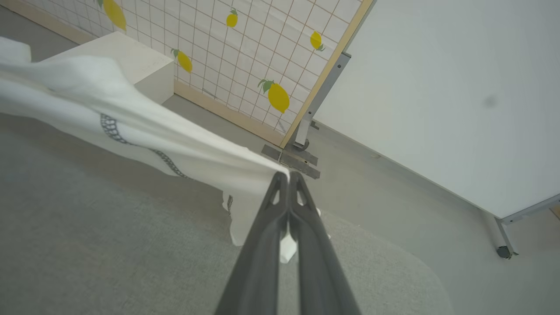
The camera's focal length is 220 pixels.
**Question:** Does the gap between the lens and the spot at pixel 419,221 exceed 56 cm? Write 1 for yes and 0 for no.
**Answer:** 1

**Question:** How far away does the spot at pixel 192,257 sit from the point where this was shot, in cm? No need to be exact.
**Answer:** 21 cm.

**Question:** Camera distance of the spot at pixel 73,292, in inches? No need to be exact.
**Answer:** 6 in.

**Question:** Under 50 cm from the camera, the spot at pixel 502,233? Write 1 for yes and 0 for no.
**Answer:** 0

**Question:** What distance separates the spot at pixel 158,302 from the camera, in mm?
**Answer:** 176 mm.

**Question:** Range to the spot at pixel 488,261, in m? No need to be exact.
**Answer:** 0.90 m.

